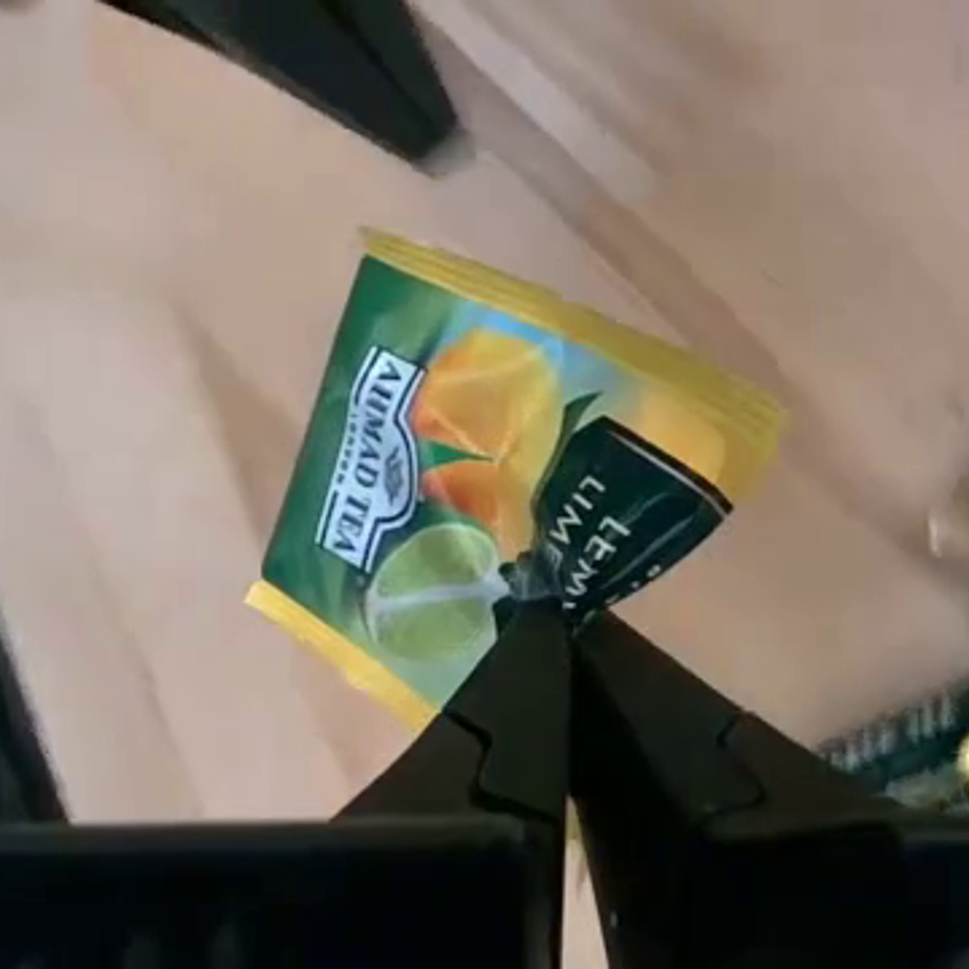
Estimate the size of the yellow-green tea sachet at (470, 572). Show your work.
Actual size ≈ 6.1 cm
Opposite edges: (405, 723), (584, 309)
Size in pixels = √((584 - 405)² + (723 - 309)²) = 451 px
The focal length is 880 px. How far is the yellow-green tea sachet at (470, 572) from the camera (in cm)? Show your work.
Depth = focal length · actual size / size in pixels = 880 · 6.1 / 451 = 11.9 cm
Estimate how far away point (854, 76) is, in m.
0.16
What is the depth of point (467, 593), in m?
0.12
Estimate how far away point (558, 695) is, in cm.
7.8
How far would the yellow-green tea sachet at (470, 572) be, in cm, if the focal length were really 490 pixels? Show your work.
Depth = focal length · actual size / size in pixels = 490 · 6.1 / 451 = 6.6 cm
